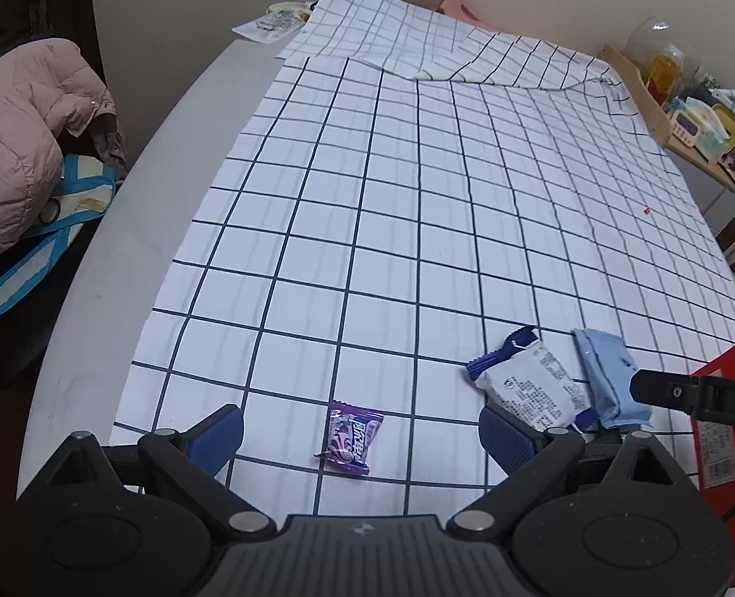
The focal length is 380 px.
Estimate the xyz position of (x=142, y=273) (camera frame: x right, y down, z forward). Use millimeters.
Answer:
(-155, -19, 232)

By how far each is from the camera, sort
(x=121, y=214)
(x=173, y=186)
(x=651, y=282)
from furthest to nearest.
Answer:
1. (x=651, y=282)
2. (x=173, y=186)
3. (x=121, y=214)

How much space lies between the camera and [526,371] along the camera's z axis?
0.739 feet

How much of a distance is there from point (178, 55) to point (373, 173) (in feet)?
2.628

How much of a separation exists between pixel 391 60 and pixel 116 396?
1.657ft

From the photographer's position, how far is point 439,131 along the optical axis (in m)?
0.384

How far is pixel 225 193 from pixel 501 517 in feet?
0.954

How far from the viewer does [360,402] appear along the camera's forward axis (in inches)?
8.42

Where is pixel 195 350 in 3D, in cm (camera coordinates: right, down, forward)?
(-10.2, 3.0, 21.2)

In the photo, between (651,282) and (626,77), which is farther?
(626,77)

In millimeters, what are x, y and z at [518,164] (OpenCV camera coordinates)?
(167, -150, 384)

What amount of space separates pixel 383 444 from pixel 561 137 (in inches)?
18.70

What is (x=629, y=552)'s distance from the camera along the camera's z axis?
0.040 meters

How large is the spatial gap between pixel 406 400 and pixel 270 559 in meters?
0.177

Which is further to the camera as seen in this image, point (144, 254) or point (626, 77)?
point (626, 77)

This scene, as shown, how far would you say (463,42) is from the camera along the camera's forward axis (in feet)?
1.845

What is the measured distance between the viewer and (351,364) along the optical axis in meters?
0.226

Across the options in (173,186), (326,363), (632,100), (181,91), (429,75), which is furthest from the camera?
(181,91)

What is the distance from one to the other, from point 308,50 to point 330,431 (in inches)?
19.45

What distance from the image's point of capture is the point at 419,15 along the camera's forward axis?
1.855 ft

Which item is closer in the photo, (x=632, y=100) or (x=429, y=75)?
(x=429, y=75)

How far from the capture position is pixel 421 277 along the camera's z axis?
27.1 cm

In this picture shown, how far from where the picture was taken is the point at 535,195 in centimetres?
35.7
